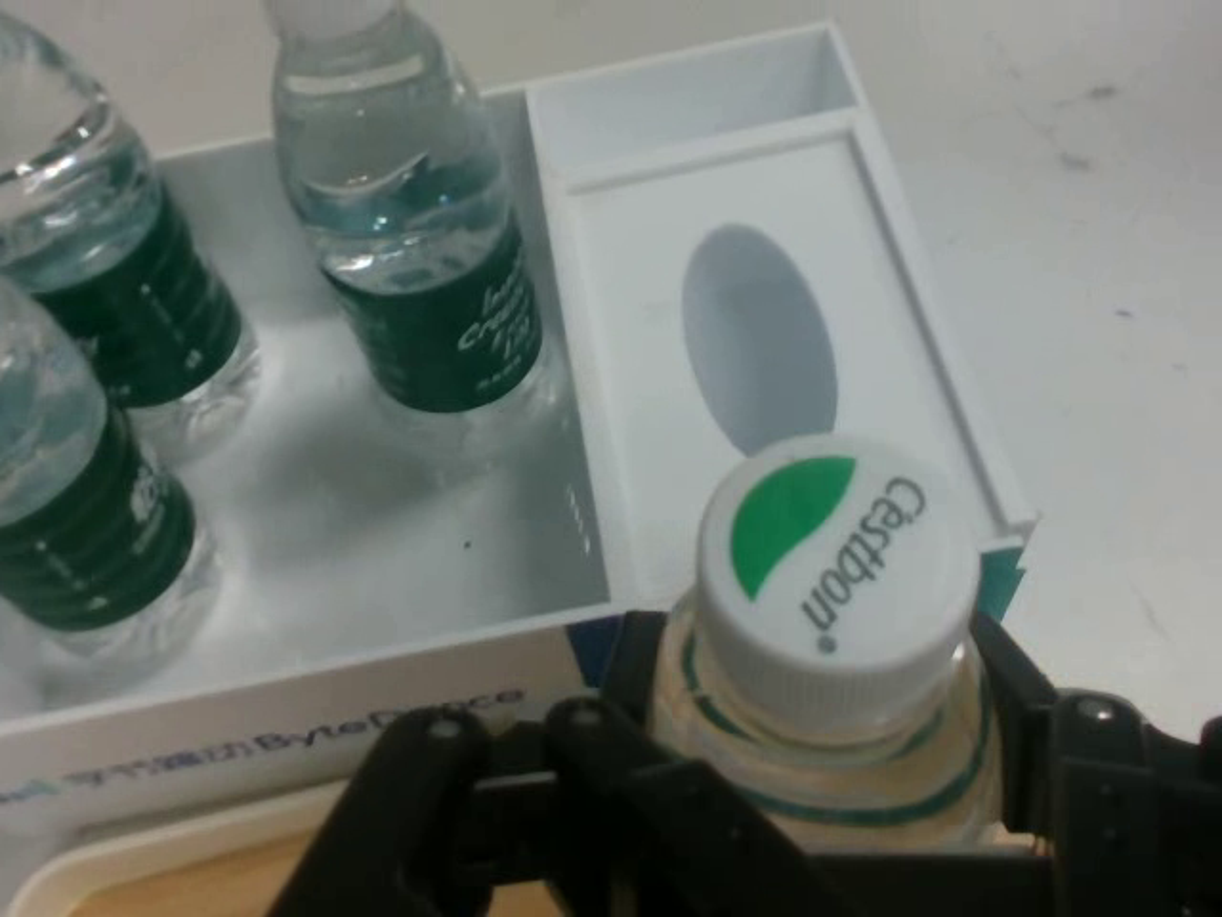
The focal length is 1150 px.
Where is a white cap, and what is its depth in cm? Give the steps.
Pixel: (837, 562)
Edges: (833, 733), (842, 435)
Size in the image = √((842 - 833)² + (733 - 435)²) = 298 px
True size ≈ 3.7 cm
Distance from the camera = focal length · true size / size in the image = 1150 · 3.7 / 298 = 14.3 cm
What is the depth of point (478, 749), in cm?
13.1
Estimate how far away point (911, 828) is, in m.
0.148
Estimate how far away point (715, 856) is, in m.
0.099
